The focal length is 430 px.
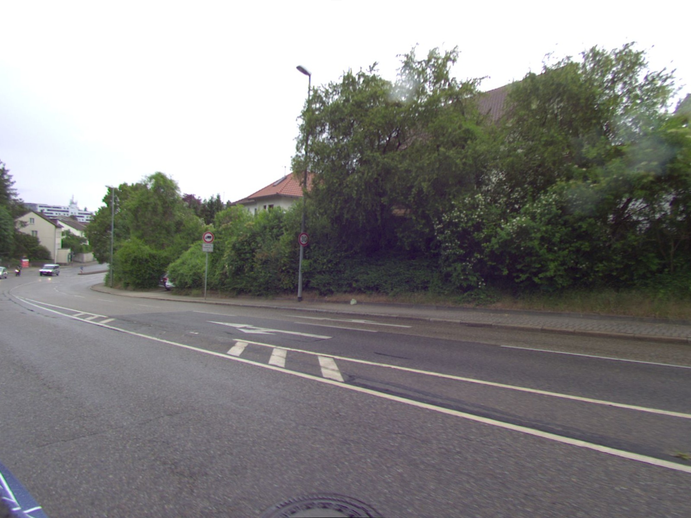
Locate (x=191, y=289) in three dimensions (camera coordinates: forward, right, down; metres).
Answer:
(27.92, -10.04, 1.90)

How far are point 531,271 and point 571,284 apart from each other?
115 centimetres

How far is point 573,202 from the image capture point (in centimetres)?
1278

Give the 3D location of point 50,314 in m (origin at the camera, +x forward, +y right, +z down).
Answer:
(15.55, -10.74, 1.96)

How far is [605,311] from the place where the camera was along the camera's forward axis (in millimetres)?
12034

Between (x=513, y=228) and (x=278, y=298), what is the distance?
12.0m

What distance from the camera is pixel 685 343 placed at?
30.5 feet

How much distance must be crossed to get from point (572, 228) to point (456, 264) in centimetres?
388

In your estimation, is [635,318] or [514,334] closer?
[514,334]

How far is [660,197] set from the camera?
423 inches

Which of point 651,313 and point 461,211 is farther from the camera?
point 461,211

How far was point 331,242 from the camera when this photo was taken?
20588mm

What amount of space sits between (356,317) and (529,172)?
24.1 feet

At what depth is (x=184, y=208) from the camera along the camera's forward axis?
1894 inches

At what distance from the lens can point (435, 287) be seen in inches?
624

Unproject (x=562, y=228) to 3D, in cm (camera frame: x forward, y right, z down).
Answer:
(1249, 623, -84)

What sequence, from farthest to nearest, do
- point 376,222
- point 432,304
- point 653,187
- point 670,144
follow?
point 376,222
point 432,304
point 653,187
point 670,144

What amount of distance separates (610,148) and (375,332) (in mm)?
8081

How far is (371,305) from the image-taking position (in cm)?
1704

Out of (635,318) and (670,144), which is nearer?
(670,144)

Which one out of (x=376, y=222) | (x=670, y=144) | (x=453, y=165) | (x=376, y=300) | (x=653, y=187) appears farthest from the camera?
(x=376, y=222)

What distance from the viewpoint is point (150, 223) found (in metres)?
39.8

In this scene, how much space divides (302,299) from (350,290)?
2570mm
